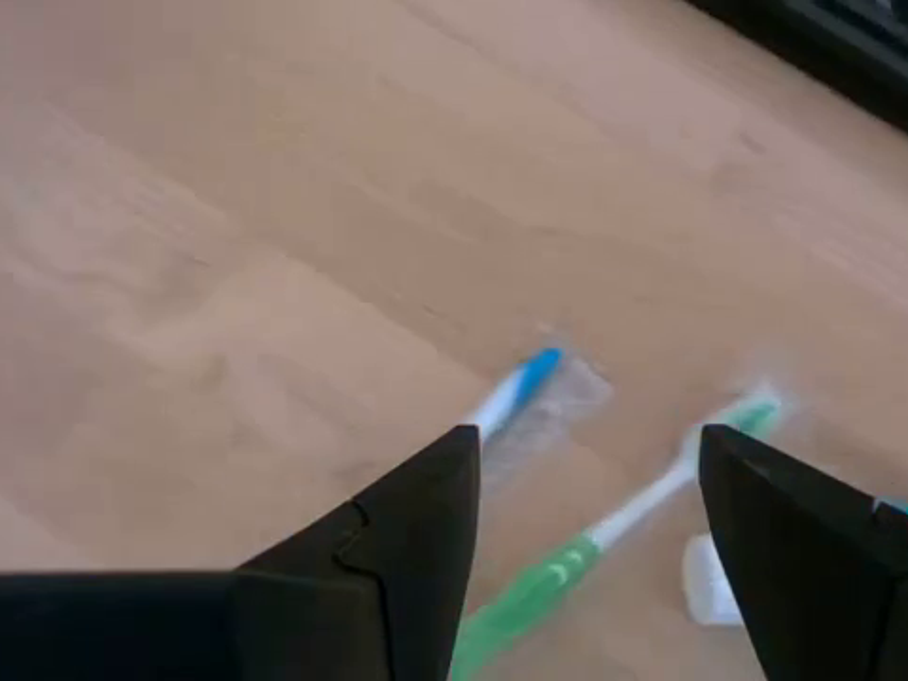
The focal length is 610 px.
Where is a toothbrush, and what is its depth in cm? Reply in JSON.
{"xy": [517, 611], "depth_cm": 16.3}
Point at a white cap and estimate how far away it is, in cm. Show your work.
Position in the image: (714, 611)
Endpoints: (688, 541), (719, 624)
Span in the image = √((719 − 688)² + (624 − 541)²) = 89 px
True span ≈ 2.4 cm
Depth = focal length × true span / span in the image = 610 × 2.4 / 89 = 16.4 cm
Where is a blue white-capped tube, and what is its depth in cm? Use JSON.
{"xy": [524, 381], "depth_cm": 17.4}
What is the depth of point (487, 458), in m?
0.173
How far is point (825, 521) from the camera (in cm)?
6.9
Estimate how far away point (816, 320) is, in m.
0.195
